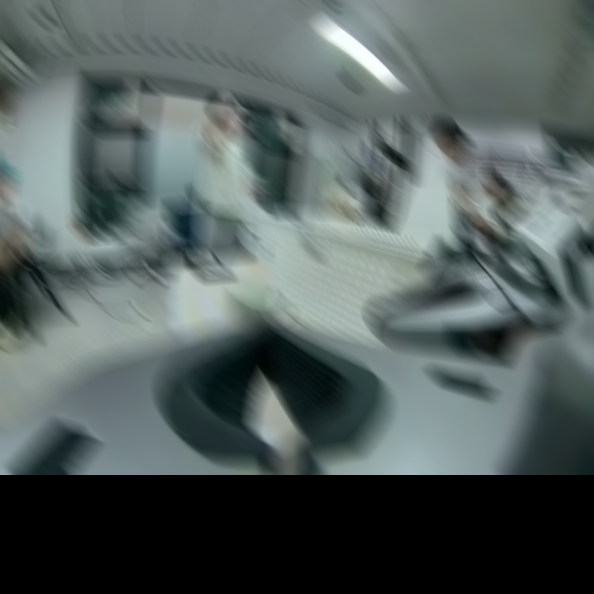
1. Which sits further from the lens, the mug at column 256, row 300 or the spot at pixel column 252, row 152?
spot at pixel column 252, row 152
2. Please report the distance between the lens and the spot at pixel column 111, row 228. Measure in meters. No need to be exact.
1.9
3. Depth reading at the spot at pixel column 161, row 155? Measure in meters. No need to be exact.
2.1
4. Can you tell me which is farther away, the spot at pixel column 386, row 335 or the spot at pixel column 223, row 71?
spot at pixel column 223, row 71
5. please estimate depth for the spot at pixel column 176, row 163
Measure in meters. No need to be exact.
2.2
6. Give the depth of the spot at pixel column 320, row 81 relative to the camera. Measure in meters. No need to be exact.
2.4
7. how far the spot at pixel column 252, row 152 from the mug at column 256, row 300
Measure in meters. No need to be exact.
3.1
